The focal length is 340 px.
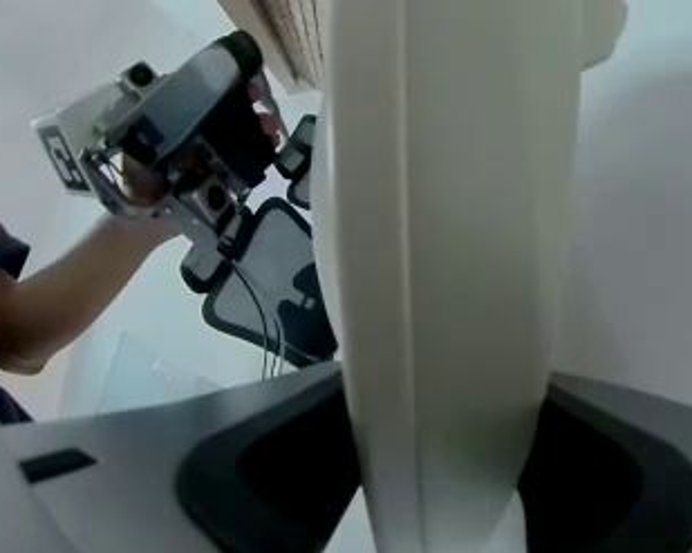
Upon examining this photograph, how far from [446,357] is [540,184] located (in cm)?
3.9

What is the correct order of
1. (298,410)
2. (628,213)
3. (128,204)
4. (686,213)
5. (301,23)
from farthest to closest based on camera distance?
(301,23), (128,204), (628,213), (686,213), (298,410)

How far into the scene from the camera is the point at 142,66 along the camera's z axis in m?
0.214

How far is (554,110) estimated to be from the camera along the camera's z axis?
5.0 centimetres

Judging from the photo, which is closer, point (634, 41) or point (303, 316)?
point (634, 41)

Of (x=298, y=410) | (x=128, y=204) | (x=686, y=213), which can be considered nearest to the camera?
(x=298, y=410)

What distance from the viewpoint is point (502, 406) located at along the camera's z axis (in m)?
0.073

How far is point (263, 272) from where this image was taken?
4.067 ft

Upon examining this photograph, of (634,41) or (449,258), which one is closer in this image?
(449,258)

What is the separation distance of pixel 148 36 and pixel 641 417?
3.346 metres

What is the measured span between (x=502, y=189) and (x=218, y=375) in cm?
333.8

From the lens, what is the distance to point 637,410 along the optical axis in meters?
0.055

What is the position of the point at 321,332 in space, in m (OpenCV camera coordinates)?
(-0.091, 0.203, 1.276)

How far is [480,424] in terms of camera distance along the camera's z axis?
0.075 m

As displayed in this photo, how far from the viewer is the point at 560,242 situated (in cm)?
5.9

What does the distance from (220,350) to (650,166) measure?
3144 mm

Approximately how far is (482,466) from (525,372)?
31 millimetres

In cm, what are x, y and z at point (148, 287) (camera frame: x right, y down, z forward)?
(-161.0, 13.4, 277.6)

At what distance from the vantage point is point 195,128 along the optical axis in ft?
0.591

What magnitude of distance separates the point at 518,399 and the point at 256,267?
1.221 m

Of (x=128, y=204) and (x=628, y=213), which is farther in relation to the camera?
(x=128, y=204)

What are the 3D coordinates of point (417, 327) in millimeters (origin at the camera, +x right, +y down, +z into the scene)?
(13, 10, 64)

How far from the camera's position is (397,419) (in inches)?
2.87
